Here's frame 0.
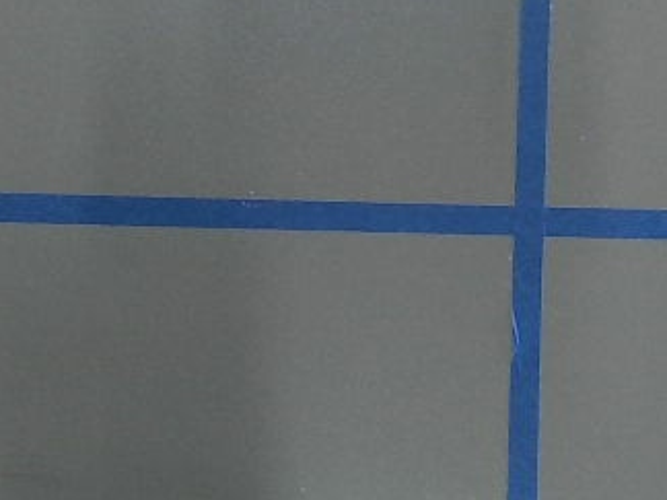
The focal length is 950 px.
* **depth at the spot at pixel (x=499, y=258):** 13 inches.
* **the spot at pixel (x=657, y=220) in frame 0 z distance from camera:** 13 inches.
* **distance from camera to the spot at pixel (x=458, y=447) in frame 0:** 13 inches.
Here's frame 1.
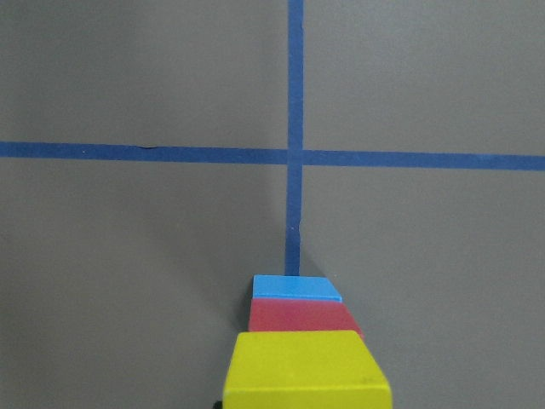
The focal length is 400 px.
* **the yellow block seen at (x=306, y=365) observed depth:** 5 inches.
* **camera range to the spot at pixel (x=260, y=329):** 7 inches.
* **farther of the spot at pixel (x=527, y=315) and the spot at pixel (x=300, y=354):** The spot at pixel (x=527, y=315).
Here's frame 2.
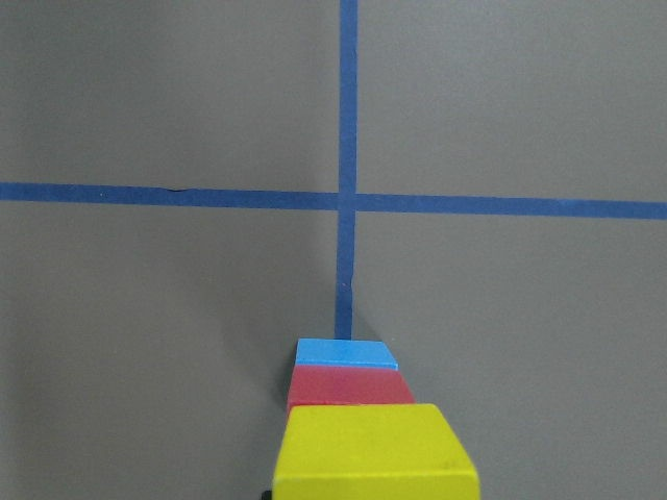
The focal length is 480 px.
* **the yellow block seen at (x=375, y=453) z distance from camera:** 5 inches.
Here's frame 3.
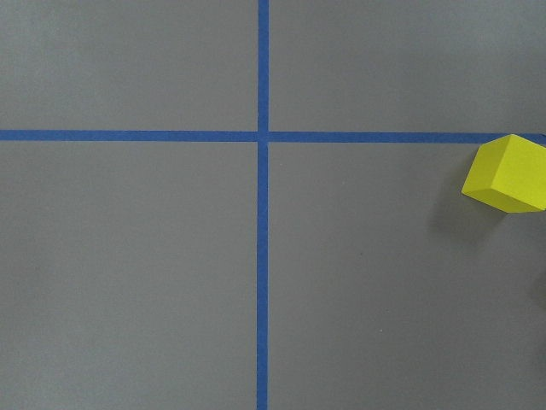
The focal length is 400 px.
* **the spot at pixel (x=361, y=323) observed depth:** 14 inches.
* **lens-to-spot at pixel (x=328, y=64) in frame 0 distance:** 13 inches.
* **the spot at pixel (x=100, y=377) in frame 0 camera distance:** 13 inches.
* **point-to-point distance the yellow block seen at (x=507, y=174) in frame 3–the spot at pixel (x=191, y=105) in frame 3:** 11 inches.
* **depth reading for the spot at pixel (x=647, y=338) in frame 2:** 11 inches.
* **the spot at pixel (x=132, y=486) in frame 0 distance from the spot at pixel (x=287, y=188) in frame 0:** 5 inches.
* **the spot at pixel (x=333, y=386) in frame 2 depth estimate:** 8 inches.
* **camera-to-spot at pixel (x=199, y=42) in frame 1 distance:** 10 inches.
